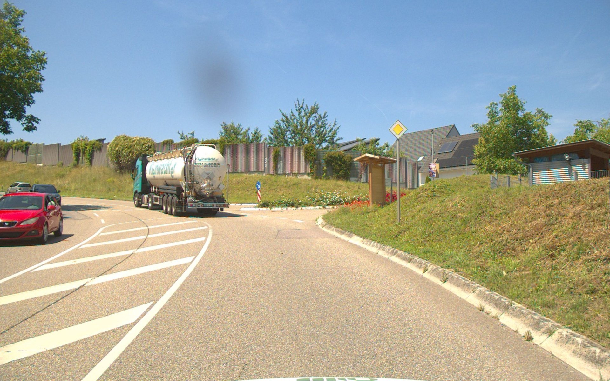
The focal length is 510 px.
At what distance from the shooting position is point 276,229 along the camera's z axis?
18611 millimetres

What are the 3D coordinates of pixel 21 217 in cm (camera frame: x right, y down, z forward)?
(-842, 83, 1497)

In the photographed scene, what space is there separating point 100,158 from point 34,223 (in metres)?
62.0

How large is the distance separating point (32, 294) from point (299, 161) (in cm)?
4520

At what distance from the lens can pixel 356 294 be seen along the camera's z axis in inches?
288

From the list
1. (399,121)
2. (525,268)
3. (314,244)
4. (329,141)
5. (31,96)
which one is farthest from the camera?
(329,141)

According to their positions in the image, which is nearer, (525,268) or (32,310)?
(32,310)

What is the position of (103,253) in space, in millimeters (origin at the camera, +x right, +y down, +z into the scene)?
(-4984, 1523, 12382)

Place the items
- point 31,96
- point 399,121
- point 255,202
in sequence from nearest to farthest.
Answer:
point 399,121, point 31,96, point 255,202

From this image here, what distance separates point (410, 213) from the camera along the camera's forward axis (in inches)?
665

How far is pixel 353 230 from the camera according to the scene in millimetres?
15690

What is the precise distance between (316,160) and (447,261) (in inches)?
1709

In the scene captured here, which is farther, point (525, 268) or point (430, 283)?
point (430, 283)

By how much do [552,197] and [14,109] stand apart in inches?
1464

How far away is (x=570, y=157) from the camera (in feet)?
66.3

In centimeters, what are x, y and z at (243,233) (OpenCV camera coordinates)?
(-226, 148, 1737)

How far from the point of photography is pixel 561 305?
18.6 feet

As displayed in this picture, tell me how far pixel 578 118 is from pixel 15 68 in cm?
3838

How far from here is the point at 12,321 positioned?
594 centimetres

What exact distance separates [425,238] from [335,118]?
45417 mm

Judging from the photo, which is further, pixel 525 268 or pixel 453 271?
pixel 453 271

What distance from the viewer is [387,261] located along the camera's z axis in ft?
34.7

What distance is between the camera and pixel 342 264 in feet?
33.2
